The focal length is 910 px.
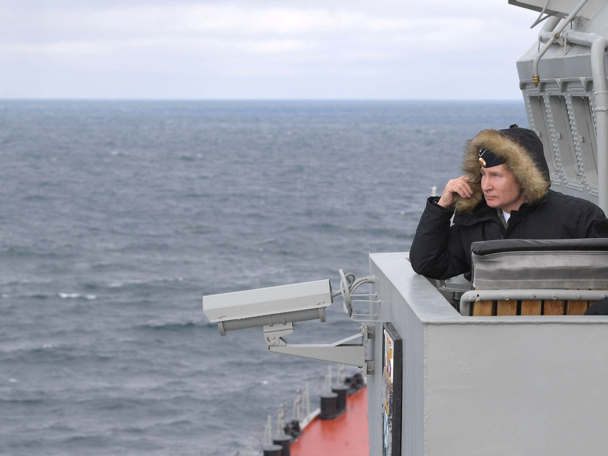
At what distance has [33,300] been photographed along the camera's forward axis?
48650 millimetres

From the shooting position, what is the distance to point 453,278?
549 centimetres

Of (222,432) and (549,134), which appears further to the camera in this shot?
(222,432)

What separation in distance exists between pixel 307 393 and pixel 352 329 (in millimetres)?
22097

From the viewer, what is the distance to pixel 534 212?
15.1 feet

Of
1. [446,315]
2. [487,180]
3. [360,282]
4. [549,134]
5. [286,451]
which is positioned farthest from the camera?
[286,451]

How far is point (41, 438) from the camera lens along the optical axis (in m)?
31.1

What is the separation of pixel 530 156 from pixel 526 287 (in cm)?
75

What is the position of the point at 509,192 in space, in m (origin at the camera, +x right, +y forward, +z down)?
(1.03, 4.57, -0.18)

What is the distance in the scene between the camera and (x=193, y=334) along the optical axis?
43027mm

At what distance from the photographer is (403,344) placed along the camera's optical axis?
449cm

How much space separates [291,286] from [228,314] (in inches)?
18.0

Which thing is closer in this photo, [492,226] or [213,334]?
[492,226]

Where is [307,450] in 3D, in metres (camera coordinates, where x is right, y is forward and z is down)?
(0.07, 17.28, 4.23)

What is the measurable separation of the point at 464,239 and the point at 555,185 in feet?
16.4

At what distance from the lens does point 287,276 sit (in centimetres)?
5227

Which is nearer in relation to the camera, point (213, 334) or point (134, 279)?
point (213, 334)

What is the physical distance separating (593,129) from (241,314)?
11.7 ft

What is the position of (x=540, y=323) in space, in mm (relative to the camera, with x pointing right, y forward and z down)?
(973, 3762, 392)

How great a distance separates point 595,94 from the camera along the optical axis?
20.8 ft

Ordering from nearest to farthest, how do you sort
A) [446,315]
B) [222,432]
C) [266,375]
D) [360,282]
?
1. [446,315]
2. [360,282]
3. [222,432]
4. [266,375]

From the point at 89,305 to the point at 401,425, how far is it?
1769 inches

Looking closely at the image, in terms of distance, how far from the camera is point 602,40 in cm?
625
